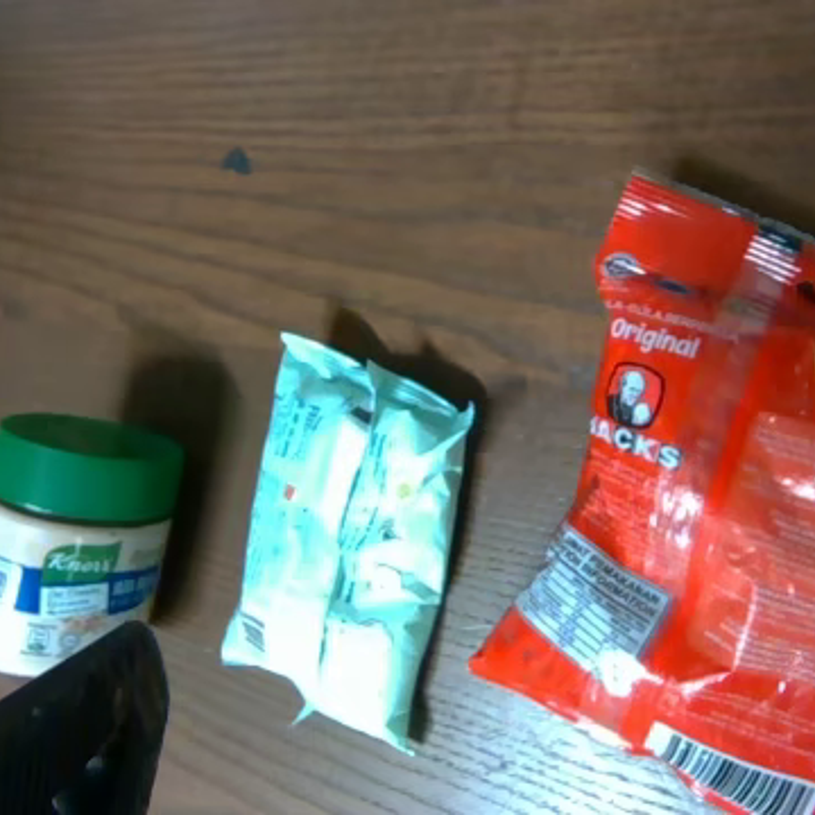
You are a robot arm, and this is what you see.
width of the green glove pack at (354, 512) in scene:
7 centimeters
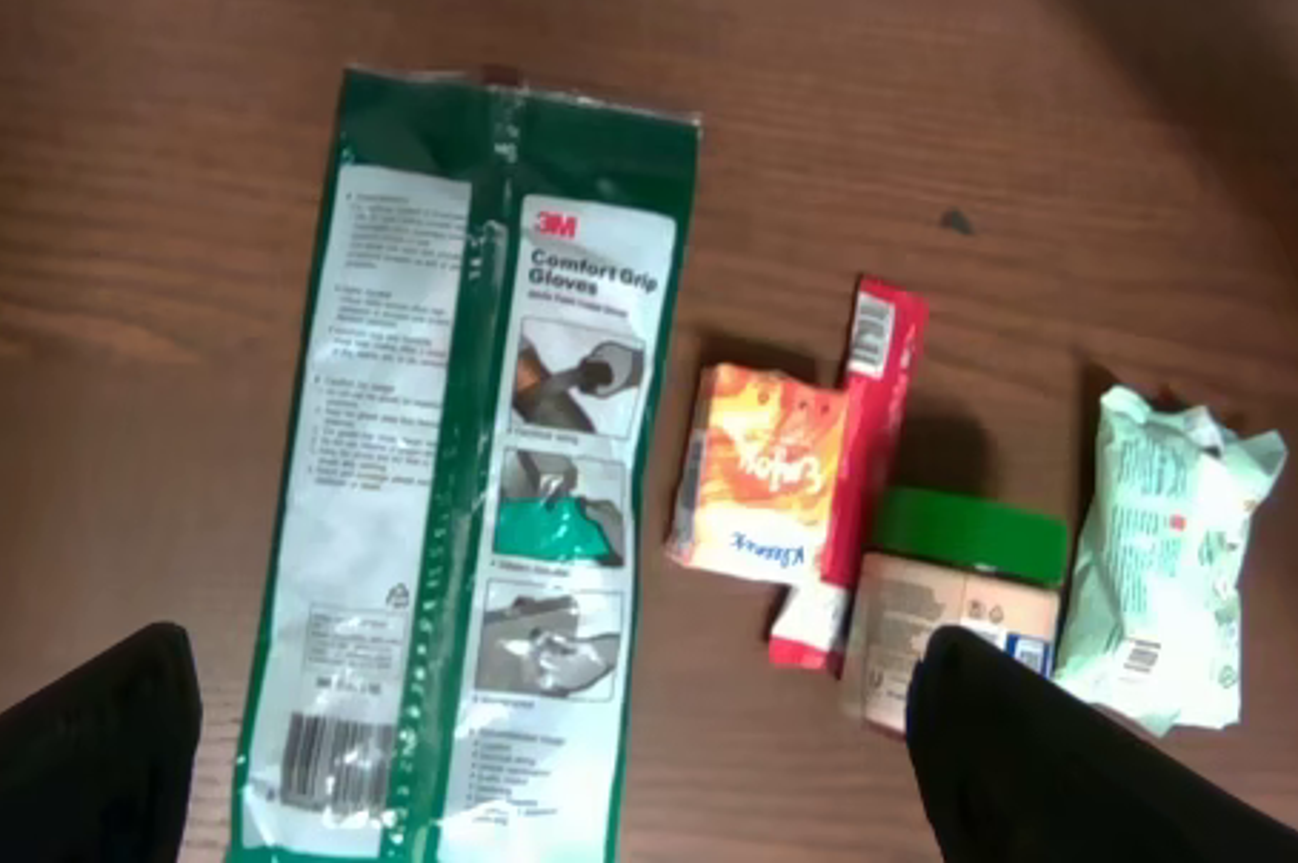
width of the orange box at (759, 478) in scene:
6 centimeters
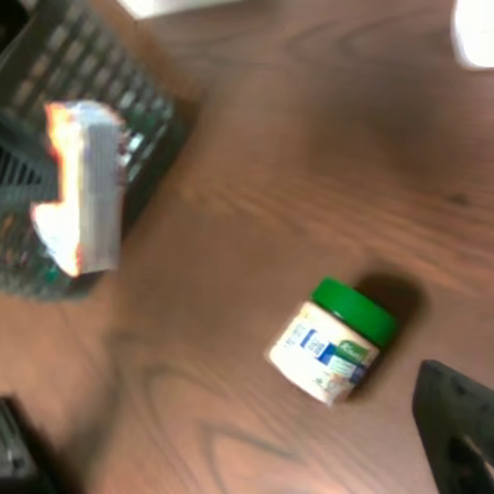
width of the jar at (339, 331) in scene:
6 centimeters
